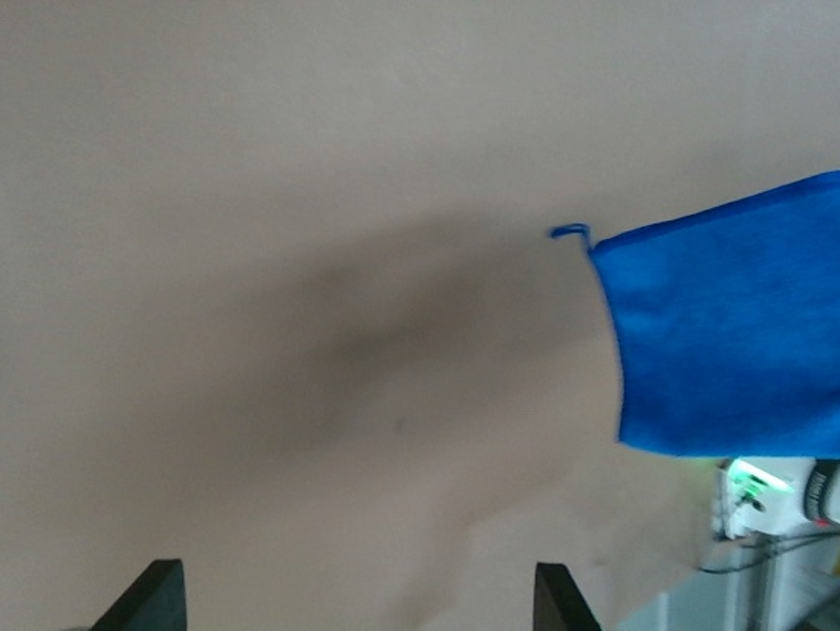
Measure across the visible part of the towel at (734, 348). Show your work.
Real span: about 18.0 cm
Endpoints: (734, 201), (734, 455)
Span in pixels = 455 - 201 = 254 px
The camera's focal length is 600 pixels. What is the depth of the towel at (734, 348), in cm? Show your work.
Distance = focal length * real span / span in pixels = 600 * 18.0 / 254 = 42.5 cm
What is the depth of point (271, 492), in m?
0.598
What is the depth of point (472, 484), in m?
0.728
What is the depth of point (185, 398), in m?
0.532
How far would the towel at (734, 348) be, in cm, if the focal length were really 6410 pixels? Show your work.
Distance = focal length * real span / span in pixels = 6410 * 18.0 / 254 = 454.3 cm
